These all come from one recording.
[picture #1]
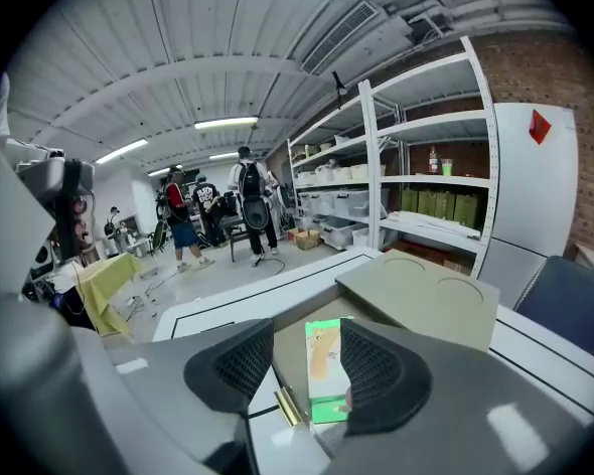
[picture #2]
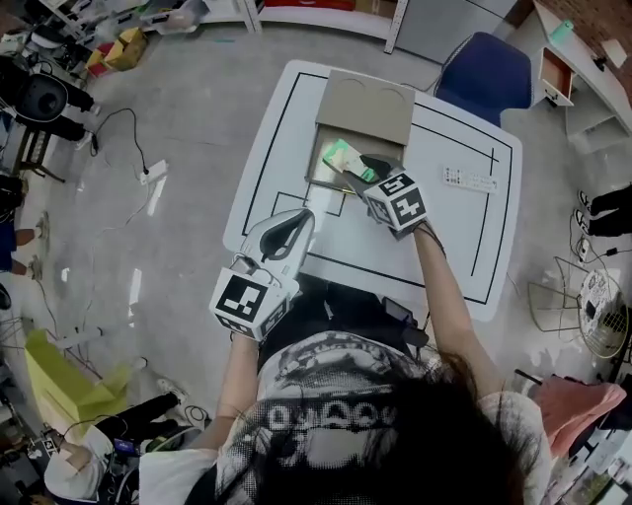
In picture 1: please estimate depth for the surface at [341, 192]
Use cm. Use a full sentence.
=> Along the camera's viewing axis, the surface at [341, 192] is 157 cm out.
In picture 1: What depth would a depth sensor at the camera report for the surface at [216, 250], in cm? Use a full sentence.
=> From the lens, the surface at [216, 250] is about 300 cm away.
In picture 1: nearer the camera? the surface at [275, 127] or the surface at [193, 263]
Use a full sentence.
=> Of the surface at [193, 263] and the surface at [275, 127], the one nearer the lens is the surface at [193, 263].
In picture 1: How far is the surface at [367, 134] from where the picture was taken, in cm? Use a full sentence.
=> Along the camera's viewing axis, the surface at [367, 134] is 119 cm out.
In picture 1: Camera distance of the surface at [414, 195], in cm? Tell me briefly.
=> The surface at [414, 195] is at a depth of 119 cm.
